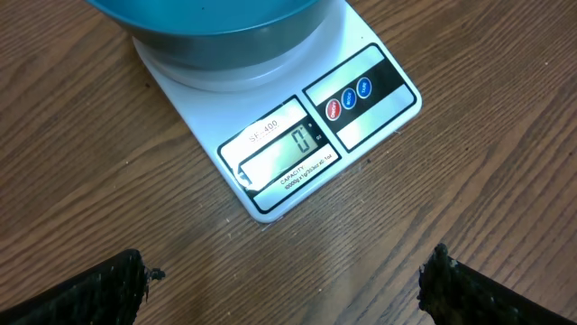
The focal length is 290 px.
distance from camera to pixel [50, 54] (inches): 9.2
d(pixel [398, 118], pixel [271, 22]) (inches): 4.9
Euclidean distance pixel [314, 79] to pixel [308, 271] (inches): 5.3
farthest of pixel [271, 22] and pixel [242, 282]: pixel [242, 282]
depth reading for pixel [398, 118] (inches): 8.4
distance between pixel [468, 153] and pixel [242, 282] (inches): 7.6
